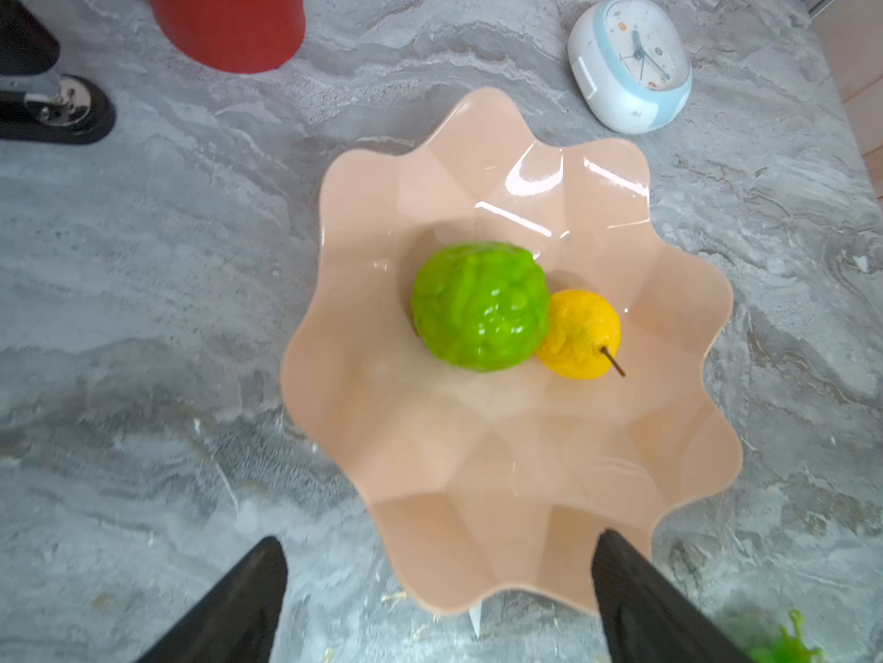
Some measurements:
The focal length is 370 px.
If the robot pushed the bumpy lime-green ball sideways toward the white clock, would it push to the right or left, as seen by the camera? Right
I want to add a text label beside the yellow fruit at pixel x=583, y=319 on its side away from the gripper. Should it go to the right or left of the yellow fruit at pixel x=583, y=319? Right
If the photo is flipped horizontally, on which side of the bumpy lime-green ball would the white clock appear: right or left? Left
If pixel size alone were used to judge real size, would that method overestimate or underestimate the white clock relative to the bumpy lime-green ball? Underestimate
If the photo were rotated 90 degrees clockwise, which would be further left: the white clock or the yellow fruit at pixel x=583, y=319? The yellow fruit
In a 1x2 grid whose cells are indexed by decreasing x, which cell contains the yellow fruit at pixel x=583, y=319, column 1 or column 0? Column 0
